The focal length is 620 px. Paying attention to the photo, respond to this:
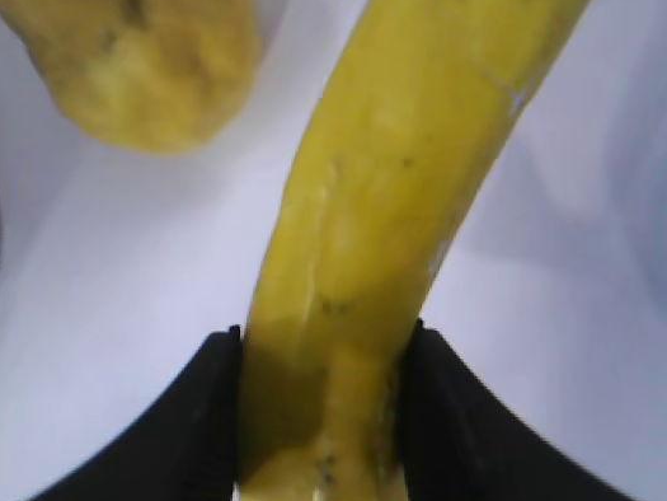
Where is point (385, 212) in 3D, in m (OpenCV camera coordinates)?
(0.008, -0.006, 0.094)

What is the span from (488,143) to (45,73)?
0.413 feet

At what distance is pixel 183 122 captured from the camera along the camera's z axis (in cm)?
17.3

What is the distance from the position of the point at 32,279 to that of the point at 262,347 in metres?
0.184

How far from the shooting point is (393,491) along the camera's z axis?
0.110 m

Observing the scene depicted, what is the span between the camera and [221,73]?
0.172 m

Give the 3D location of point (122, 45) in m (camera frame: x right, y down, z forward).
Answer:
(-0.053, -0.051, 0.154)

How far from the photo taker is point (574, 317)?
21.6 cm

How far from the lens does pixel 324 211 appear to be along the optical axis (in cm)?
9.6

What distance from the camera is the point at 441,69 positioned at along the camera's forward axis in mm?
89

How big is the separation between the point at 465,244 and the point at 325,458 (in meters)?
0.128

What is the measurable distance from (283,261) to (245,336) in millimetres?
17

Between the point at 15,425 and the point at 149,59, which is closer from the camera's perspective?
the point at 149,59

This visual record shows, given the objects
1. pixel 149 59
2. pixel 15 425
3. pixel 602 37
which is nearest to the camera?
pixel 149 59

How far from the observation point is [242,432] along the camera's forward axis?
109 millimetres

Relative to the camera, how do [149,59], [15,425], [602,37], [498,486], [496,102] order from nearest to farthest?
[498,486], [496,102], [149,59], [602,37], [15,425]

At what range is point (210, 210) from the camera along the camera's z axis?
9.09 inches

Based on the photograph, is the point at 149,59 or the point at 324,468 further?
the point at 149,59

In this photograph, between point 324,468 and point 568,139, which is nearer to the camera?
point 324,468

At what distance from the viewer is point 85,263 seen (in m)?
0.246

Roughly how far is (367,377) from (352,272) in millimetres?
18

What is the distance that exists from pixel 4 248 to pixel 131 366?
70 mm

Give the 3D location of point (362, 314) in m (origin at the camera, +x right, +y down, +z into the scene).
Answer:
(0.005, 0.010, 0.099)
